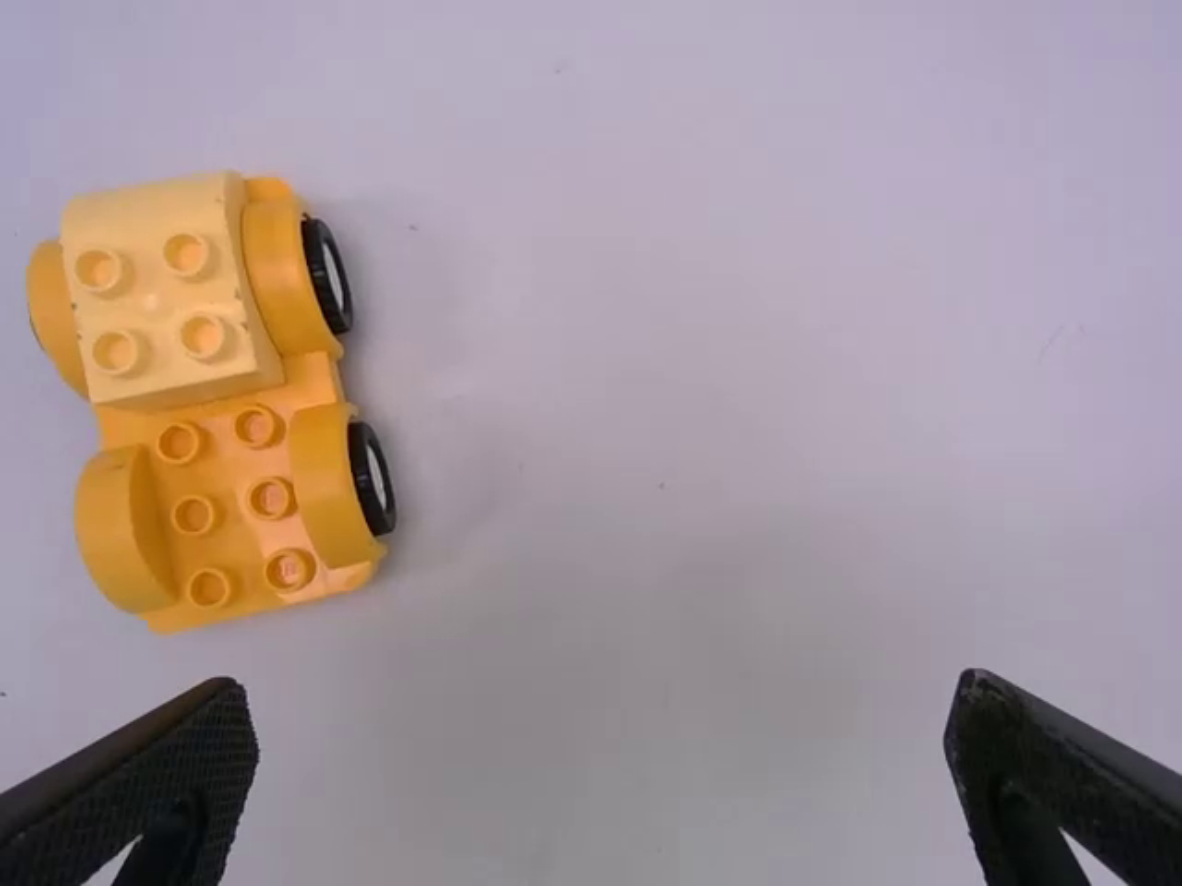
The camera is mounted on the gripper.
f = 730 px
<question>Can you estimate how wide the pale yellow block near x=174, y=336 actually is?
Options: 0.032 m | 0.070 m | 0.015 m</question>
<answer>0.032 m</answer>
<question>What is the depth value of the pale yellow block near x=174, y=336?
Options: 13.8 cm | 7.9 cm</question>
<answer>13.8 cm</answer>
